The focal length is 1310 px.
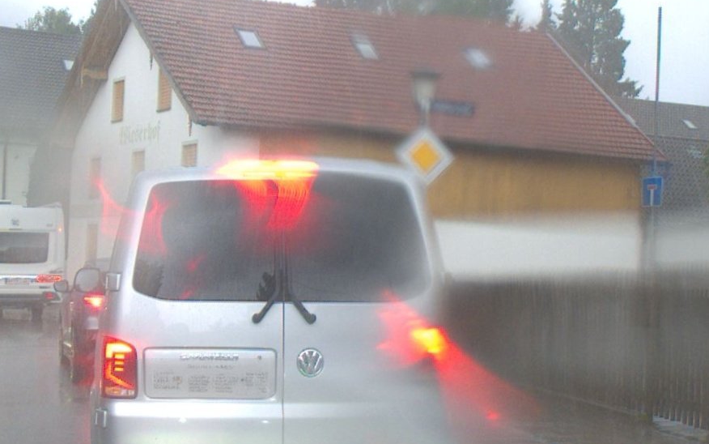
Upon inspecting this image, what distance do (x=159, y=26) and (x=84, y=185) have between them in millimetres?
8192

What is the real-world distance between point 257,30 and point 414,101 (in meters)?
5.36

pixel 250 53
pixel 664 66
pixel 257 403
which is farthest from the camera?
pixel 250 53

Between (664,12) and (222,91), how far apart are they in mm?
12668

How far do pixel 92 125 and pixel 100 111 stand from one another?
41.1 inches

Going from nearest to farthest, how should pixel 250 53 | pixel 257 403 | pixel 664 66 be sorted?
pixel 257 403 < pixel 664 66 < pixel 250 53

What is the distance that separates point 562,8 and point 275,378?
1263 cm

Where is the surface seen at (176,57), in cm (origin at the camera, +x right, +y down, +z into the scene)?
(-500, -438, 3645)

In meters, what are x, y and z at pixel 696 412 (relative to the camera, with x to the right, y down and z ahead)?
(2.87, 1.53, 11.18)

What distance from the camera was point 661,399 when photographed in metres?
11.7

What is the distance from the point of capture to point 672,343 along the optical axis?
1164cm

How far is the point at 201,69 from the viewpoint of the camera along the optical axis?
36.4 meters

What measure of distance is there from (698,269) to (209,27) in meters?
17.1

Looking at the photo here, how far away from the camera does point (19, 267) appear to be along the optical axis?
29.2 m

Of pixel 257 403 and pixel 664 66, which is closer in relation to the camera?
pixel 257 403

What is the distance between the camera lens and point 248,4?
41457 mm

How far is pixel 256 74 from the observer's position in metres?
37.1

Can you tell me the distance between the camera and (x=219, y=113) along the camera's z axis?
3447 cm

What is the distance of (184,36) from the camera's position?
124ft

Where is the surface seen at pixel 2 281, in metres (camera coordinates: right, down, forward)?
(-7.93, 1.26, 28.93)

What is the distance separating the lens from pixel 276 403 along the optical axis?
6280 mm
